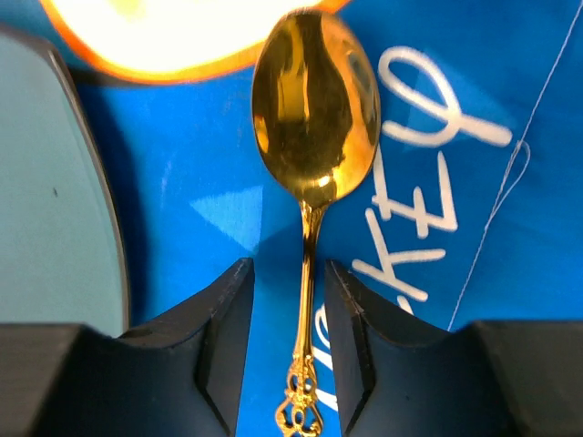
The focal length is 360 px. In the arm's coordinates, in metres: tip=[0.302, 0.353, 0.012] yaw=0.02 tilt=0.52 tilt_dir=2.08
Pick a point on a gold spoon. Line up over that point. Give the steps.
Gold spoon: pixel (316, 117)
Spot straight below the gripper: (289, 264)
Offset right in the image ≈ 0.014 m
Offset up in the image ≈ 0.062 m
Image right, in the arm's axes = (cos(yaw), sin(yaw)) = (cos(0.02), sin(0.02)) = (1.000, 0.020)
Image up, in the arm's axes = (-sin(yaw), cos(yaw)) = (-0.020, 1.000)
Move = offset right · image right + offset up · image up = 0.014 · (1.000, 0.020) + 0.062 · (-0.020, 1.000) = (0.013, 0.062) m
New position = tip + move = (0.302, 0.353) + (0.013, 0.062) = (0.315, 0.415) m
Distance to move = √(0.013² + 0.062²) = 0.063 m
Lined up already (within 0.02 m)? 0.063 ≥ 0.02, so no
